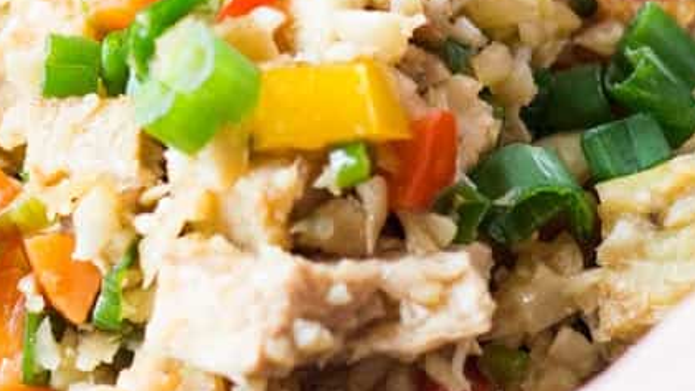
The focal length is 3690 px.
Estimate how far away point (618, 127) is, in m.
0.371
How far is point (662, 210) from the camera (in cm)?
36.5
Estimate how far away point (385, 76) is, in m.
0.349
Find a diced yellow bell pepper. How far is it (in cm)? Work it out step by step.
Position in the image: (326, 106)
Edge pixels: (253, 111), (401, 101)
Size in pixels = sqrt((401 - 253)**2 + (111 - 101)**2) = 148 px
Real size ~ 1.4 cm
Depth = focal length * real size / size in pixels = 3690 * 1.4 / 148 = 34.9 cm
